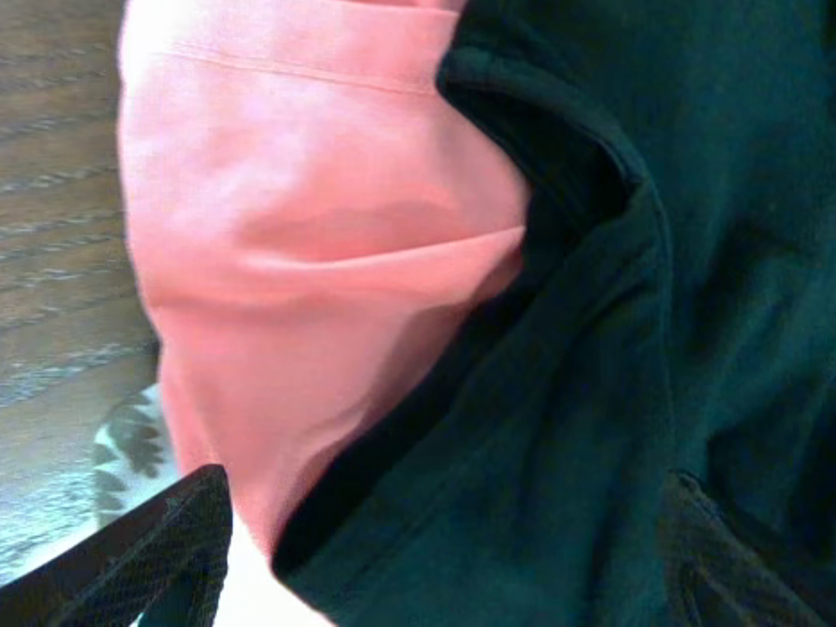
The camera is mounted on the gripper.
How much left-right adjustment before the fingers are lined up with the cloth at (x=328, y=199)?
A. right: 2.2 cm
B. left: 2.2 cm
B
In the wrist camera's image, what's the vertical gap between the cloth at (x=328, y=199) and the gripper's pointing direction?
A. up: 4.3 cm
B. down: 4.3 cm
A
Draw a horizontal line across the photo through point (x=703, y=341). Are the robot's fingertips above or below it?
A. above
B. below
B
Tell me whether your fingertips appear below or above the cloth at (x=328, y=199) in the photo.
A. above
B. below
B
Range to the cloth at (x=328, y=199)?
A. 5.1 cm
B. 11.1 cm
B
